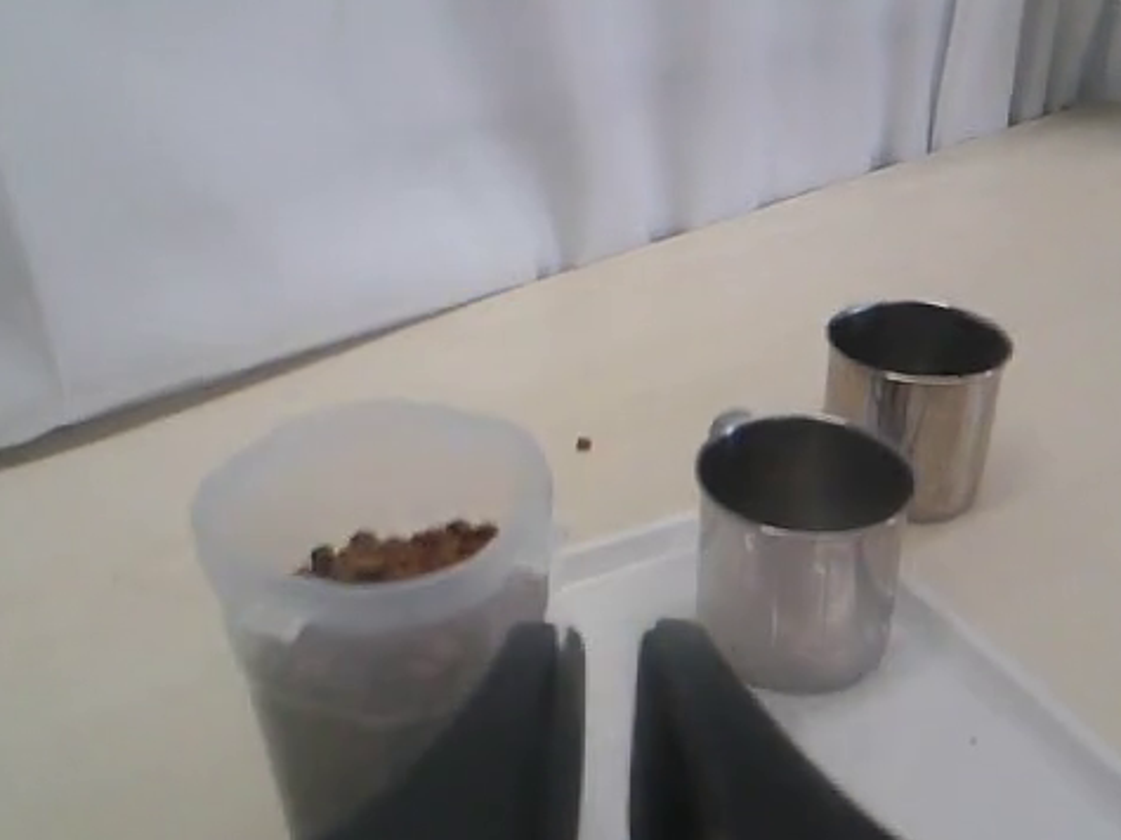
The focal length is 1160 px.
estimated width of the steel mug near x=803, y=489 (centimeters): 7.2
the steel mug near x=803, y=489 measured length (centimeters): 11.0
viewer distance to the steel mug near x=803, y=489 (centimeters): 48.0
